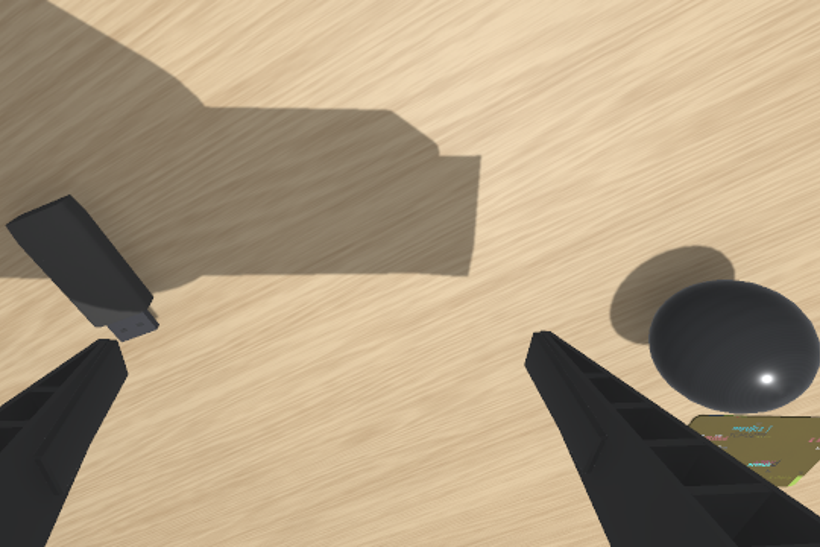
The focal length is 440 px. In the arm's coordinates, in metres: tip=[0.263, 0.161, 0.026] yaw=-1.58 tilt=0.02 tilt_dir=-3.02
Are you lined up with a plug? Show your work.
Plug: at (85, 266)
Spot straight below the gripper: (331, 277)
Offset right in the image ≈ -0.073 m
Offset up in the image ≈ 0.010 m
Image right, in the arm's axes = (cos(yaw), sin(yaw)) = (cos(-1.58), sin(-1.58)) = (-0.009, -1.000)
Image up, in the arm's axes = (-sin(yaw), cos(yaw)) = (1.000, -0.009)
Move = offset right * image right + offset up * image up = -0.073 * (-0.009, -1.000) + 0.010 * (1.000, -0.009) = (0.011, 0.073) m
New position = tip + move = (0.263, 0.161) + (0.011, 0.073) = (0.274, 0.234) m
Distance to move = sqrt(0.011^2 + 0.073^2) = 0.074 m
Lined up (within 0.02 m)? 0.074 >= 0.02, so no
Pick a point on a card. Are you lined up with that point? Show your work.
Card: at (773, 441)
Spot straight below the gripper: (331, 277)
Offset right in the image ≈ 0.214 m
Offset up in the image ≈ -0.097 m
Image right, in the arm's axes = (cos(yaw), sin(yaw)) = (cos(-1.58), sin(-1.58)) = (-0.009, -1.000)
Image up, in the arm's axes = (-sin(yaw), cos(yaw)) = (1.000, -0.009)
Move = offset right * image right + offset up * image up = 0.214 * (-0.009, -1.000) + (-0.097) * (1.000, -0.009) = (-0.099, -0.213) m
New position = tip + move = (0.263, 0.161) + (-0.099, -0.213) = (0.164, -0.052) m
Distance to move = sqrt((-0.099)^2 + (-0.213)^2) = 0.235 m
Lined up (within 0.02 m)? 0.235 >= 0.02, so no
